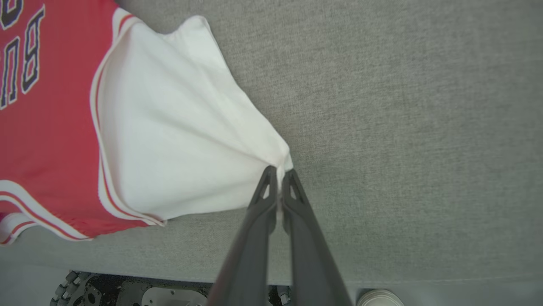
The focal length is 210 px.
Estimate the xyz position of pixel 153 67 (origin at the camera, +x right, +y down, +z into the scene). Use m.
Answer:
(-0.072, -0.052, 0.125)

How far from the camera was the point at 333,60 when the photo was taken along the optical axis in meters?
0.12

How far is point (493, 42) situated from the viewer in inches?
4.04

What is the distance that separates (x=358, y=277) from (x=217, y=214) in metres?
0.10

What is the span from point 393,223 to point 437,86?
3.16 inches

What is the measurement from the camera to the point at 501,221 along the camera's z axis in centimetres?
11.0

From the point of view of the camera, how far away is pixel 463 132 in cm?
11.0

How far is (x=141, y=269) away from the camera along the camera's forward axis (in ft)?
0.53

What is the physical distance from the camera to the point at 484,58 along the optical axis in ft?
0.34

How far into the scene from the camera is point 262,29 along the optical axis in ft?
0.40

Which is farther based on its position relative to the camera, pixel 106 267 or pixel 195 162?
pixel 106 267

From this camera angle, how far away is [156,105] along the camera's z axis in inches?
4.99

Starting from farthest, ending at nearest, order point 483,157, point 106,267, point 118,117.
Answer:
point 106,267 → point 118,117 → point 483,157

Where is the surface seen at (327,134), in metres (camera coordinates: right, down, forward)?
(0.033, -0.011, 0.123)

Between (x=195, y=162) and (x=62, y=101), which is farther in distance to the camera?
(x=62, y=101)

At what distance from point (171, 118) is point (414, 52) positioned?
0.470 feet

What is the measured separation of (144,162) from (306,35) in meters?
0.13

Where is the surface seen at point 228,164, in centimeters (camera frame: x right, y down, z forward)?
(-2.6, 0.7, 12.3)

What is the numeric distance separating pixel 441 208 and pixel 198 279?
16.9 cm

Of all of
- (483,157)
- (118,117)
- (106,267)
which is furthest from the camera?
(106,267)

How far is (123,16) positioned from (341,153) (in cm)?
15.9

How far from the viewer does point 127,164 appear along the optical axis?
0.441 feet

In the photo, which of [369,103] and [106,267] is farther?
[106,267]
